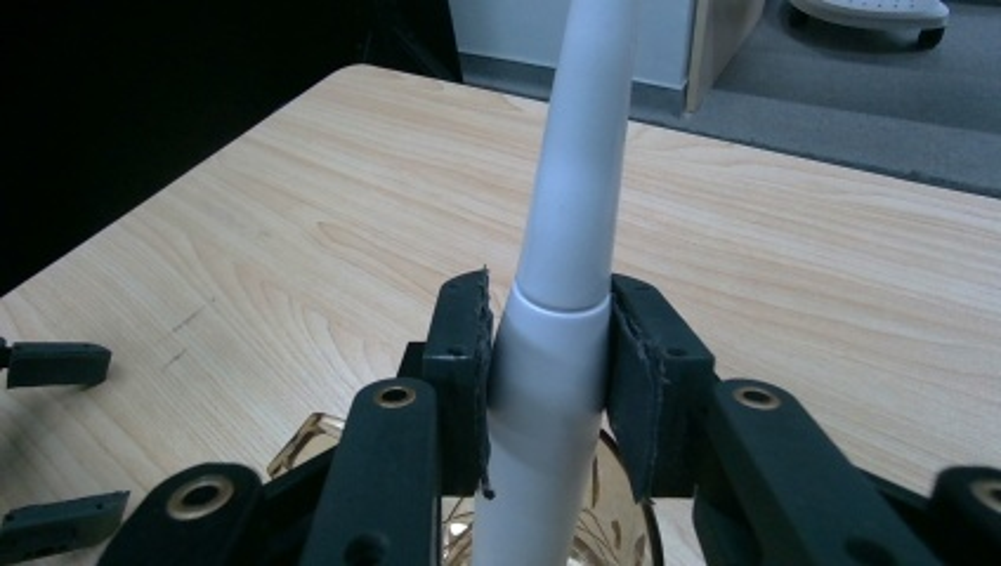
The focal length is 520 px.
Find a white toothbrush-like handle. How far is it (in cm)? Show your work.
Location: (565, 293)
Endpoints: (516, 278), (610, 289)
Apparent size = sqrt((610 - 516)^2 + (289 - 278)^2) = 95 px
Actual size: about 1.6 cm
Depth = focal length * actual size / apparent size = 520 * 1.6 / 95 = 8.8 cm
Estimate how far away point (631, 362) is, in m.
0.083
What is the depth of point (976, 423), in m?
0.199
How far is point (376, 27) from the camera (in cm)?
132.8
